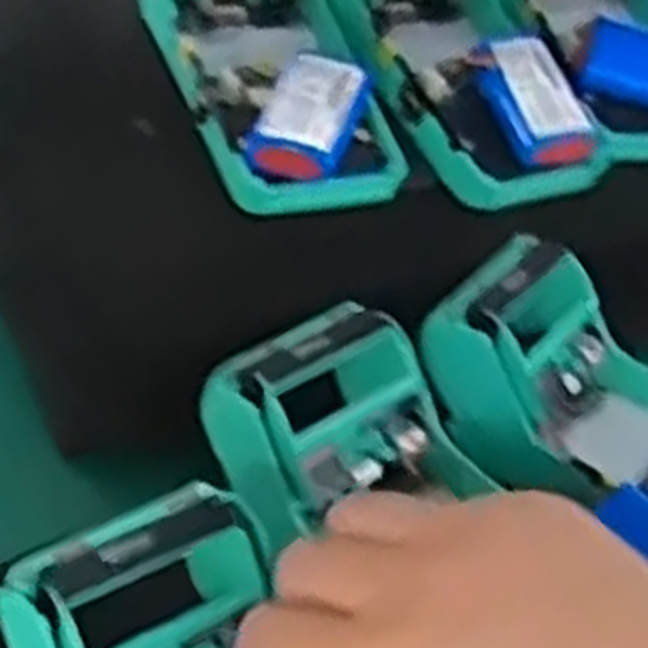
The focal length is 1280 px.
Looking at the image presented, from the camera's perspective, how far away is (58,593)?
335 mm

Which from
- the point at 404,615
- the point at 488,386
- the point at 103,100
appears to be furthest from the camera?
the point at 103,100

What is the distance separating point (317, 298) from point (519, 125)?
0.378 feet

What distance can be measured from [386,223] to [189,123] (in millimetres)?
99

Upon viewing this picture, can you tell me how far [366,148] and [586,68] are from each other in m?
0.130

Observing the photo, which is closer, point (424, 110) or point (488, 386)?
point (488, 386)

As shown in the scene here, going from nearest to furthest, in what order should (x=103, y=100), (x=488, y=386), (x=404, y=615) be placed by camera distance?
(x=404, y=615)
(x=488, y=386)
(x=103, y=100)

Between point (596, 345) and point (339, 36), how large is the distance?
18.9 cm

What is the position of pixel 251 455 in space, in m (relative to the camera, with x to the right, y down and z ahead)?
(-0.024, 0.044, 0.425)

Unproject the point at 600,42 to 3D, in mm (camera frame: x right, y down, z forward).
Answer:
(127, -130, 629)

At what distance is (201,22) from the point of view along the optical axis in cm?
59.8

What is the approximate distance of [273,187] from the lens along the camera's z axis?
526mm

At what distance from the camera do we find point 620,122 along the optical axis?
0.635m

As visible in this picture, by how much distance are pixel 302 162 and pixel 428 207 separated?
9.1 centimetres

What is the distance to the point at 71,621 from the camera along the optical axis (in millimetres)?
334

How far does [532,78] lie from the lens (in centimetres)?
59.0

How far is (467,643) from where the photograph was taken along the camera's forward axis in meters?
0.289

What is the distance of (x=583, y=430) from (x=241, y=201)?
165 mm

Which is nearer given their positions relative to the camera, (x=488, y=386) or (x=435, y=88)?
(x=488, y=386)

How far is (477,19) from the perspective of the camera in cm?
64.1

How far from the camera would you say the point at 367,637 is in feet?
0.963

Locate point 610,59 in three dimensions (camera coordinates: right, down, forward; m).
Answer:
(0.132, -0.122, 0.630)

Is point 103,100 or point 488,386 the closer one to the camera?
point 488,386
